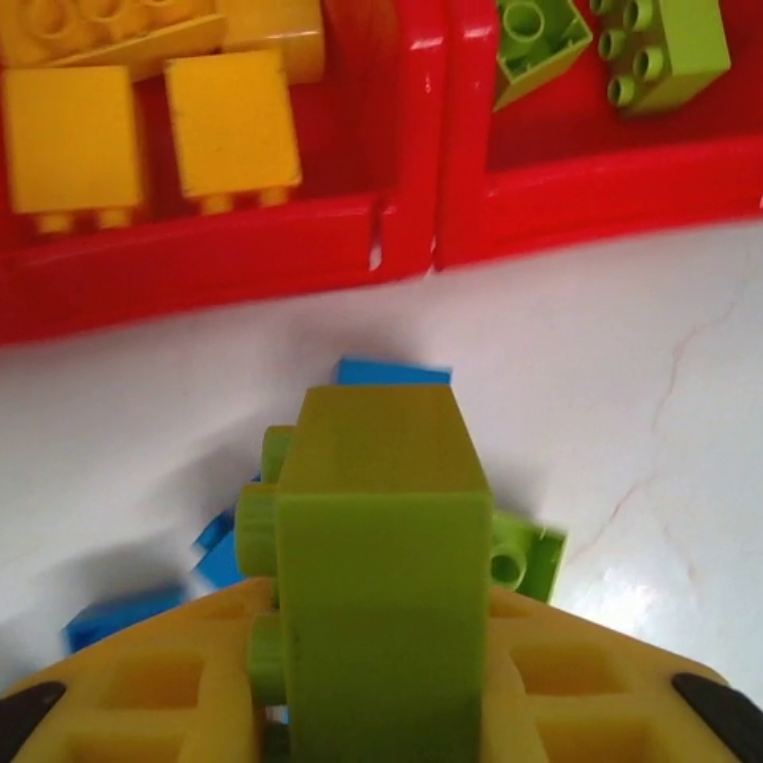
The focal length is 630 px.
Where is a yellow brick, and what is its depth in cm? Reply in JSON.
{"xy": [231, 107], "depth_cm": 17.0}
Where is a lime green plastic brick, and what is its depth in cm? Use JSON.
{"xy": [662, 48], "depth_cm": 18.6}
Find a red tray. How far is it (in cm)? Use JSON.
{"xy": [549, 170], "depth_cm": 16.4}
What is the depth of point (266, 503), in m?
0.065
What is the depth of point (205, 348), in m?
0.199
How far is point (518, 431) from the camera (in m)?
0.208
